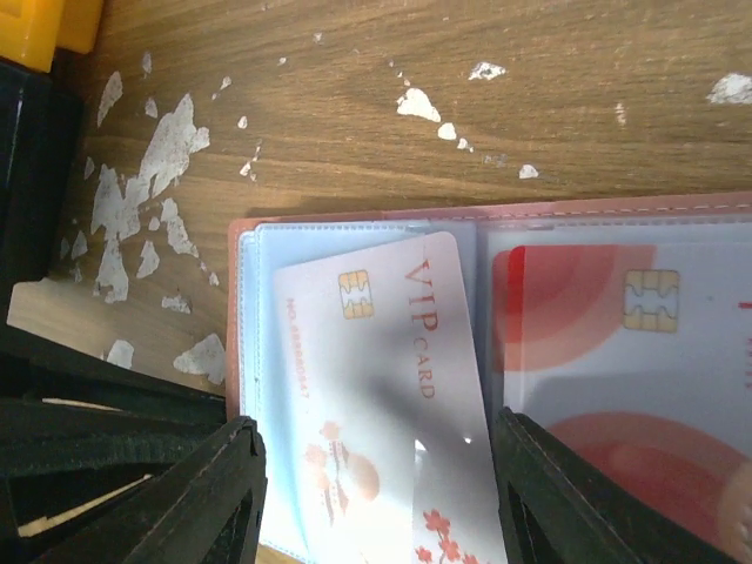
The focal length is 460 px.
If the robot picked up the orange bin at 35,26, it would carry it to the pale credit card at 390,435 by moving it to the right in the frame.
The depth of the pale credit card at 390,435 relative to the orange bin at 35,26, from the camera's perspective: closer.
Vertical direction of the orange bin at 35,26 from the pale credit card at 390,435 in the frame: up
